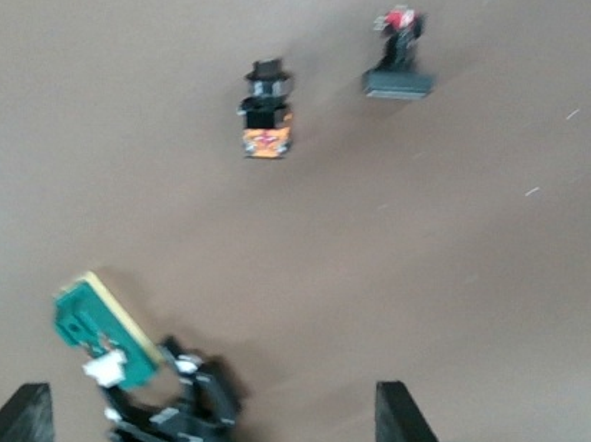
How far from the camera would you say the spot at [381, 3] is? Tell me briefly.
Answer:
The spot at [381, 3] has a depth from the camera of 0.422 meters.
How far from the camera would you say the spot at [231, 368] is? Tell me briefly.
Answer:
The spot at [231, 368] has a depth from the camera of 0.573 meters.
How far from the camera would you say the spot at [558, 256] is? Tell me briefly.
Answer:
The spot at [558, 256] has a depth from the camera of 0.492 meters.
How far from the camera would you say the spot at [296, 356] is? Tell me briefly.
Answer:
The spot at [296, 356] has a depth from the camera of 0.559 meters.
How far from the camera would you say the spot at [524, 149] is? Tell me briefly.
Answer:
The spot at [524, 149] has a depth from the camera of 0.458 meters.
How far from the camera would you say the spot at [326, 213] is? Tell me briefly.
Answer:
The spot at [326, 213] has a depth from the camera of 0.494 meters.
